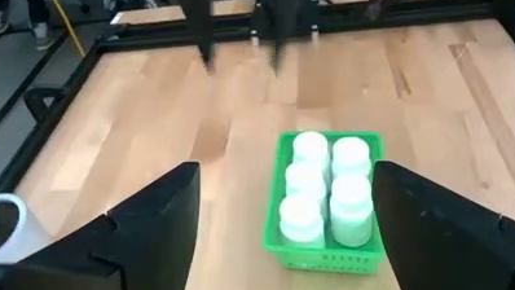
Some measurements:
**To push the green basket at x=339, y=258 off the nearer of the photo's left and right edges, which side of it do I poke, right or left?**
left

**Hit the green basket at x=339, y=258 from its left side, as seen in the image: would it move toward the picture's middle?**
no

